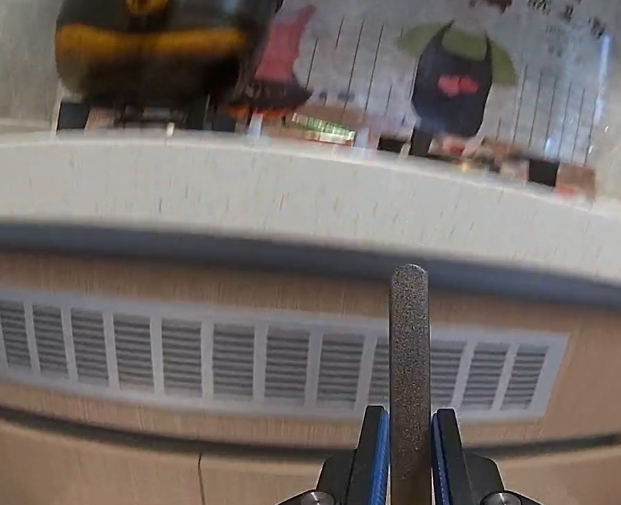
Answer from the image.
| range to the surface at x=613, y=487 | 334 millimetres. |
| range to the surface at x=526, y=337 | 291 millimetres. |
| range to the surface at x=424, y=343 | 121 millimetres. |
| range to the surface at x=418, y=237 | 250 millimetres. |
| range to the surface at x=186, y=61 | 427 millimetres. |
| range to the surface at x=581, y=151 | 816 millimetres. |
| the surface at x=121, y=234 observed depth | 268 millimetres. |
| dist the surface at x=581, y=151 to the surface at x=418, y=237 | 816 millimetres. |
